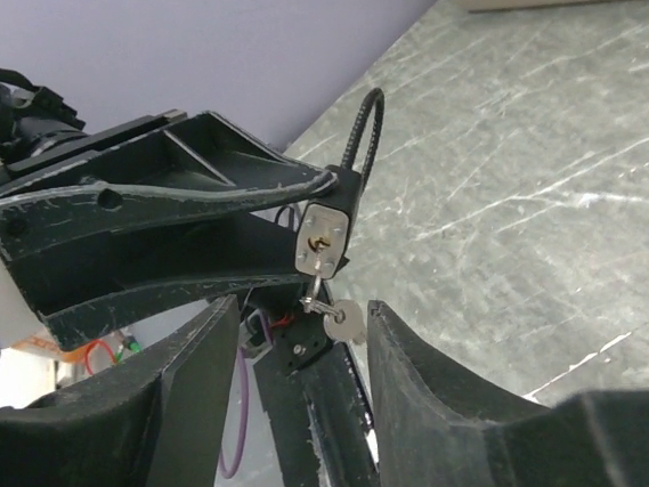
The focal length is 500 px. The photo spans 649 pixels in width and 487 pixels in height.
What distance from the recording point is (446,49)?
2.038ft

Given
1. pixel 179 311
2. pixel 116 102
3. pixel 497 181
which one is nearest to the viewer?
pixel 497 181

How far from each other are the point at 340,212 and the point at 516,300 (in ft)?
1.00

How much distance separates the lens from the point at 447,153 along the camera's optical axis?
54.8cm

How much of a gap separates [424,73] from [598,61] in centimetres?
21.2

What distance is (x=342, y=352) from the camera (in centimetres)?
52.5

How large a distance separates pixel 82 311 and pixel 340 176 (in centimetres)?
11.8

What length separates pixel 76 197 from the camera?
17.7cm

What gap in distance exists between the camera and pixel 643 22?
1.497ft

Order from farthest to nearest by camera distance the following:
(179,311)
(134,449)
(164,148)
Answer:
(179,311)
(164,148)
(134,449)

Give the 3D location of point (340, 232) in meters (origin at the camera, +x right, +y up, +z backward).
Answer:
(0.006, 0.004, -0.177)

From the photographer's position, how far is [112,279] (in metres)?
0.21

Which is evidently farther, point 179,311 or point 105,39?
point 179,311

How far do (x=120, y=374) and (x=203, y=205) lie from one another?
0.336 feet

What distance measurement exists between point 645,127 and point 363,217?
0.29 m

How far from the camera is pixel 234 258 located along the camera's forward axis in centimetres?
20.5

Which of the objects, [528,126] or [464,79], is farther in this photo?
[464,79]

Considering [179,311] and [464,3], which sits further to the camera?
[179,311]

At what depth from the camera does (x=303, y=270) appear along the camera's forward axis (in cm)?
18.8

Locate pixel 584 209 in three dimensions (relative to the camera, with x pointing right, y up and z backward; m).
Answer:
(0.220, 0.029, -0.420)

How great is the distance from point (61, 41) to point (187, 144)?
53.0cm

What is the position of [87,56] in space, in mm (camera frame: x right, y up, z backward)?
(-308, 243, -635)

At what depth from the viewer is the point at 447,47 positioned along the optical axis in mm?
622
